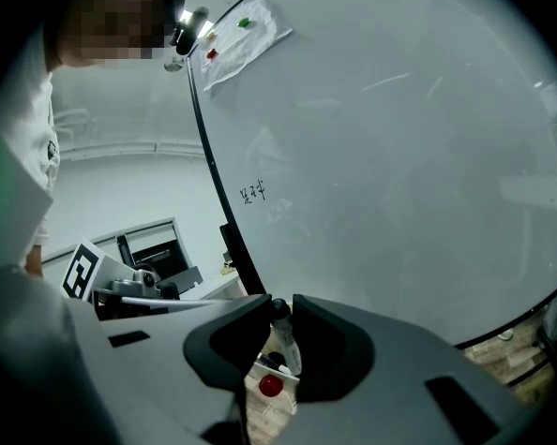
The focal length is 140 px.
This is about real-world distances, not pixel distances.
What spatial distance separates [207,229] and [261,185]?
230.2cm

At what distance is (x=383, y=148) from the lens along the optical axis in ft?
0.371

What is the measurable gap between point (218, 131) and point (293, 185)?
18.4cm

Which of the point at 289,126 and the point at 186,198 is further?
the point at 186,198

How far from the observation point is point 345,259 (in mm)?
159

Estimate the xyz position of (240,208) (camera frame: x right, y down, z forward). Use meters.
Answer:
(-0.063, -0.023, 0.231)

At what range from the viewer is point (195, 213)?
2.123m

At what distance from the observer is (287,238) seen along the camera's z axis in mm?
197

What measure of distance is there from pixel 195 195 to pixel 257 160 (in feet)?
8.038

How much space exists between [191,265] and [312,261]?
219.7cm

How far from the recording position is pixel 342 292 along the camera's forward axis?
0.169m

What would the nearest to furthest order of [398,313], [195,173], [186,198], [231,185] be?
[398,313], [231,185], [186,198], [195,173]

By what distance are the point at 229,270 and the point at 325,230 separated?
1.909 meters

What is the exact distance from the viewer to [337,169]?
143mm

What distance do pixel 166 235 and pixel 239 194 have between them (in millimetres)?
2270

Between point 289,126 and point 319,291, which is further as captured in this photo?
point 319,291

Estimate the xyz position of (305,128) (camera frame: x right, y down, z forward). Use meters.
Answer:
(0.031, -0.112, 0.150)

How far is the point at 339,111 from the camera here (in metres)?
0.125

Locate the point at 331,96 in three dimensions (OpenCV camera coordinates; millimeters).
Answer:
(59, -144, 125)

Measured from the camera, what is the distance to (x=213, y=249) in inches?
84.85

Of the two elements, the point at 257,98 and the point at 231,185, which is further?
the point at 231,185

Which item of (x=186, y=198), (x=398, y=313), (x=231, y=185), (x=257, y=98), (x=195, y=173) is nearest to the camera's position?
(x=398, y=313)

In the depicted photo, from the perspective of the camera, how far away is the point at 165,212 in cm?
178.1
